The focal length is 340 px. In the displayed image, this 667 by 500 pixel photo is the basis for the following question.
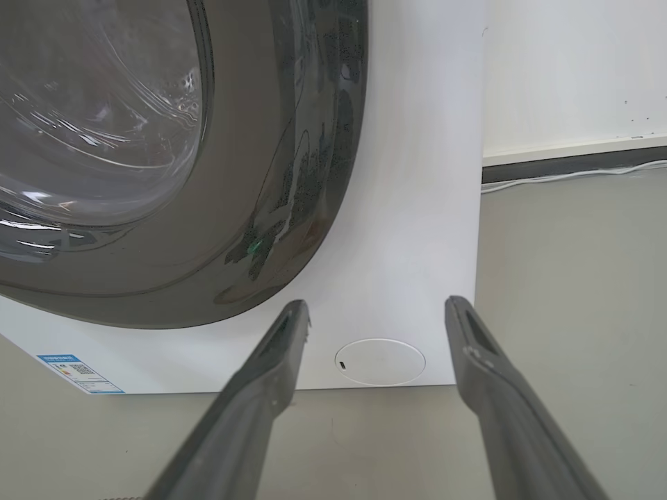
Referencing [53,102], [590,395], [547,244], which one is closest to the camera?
[53,102]

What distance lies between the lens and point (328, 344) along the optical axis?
1.161 feet

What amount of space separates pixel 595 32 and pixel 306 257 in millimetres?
682

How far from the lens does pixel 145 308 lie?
0.907 ft

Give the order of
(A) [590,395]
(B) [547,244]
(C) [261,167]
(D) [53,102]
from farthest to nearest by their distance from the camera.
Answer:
(B) [547,244]
(A) [590,395]
(D) [53,102]
(C) [261,167]

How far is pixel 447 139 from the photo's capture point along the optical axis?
18.7cm

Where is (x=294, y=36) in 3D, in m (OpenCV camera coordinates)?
(-0.015, -0.082, 0.130)

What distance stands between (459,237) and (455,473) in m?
0.277

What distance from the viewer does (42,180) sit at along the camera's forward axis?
0.280 m

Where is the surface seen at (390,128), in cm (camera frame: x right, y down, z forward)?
(3.2, -6.8, 18.7)

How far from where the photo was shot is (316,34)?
0.127 m

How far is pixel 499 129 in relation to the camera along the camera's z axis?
65.7 centimetres

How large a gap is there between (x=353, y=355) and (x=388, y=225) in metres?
0.185

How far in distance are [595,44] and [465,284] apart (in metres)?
0.593

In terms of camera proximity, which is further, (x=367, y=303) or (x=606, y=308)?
(x=606, y=308)

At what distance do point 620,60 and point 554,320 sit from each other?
1.656 ft

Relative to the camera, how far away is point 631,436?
32.3 centimetres

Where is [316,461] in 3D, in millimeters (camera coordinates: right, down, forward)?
(-19, 245, 390)

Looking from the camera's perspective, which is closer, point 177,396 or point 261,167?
point 261,167

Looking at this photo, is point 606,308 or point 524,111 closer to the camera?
point 606,308

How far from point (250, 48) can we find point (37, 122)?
22.9 cm

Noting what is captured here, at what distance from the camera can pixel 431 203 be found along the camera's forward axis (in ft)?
0.720

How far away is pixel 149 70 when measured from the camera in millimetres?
236
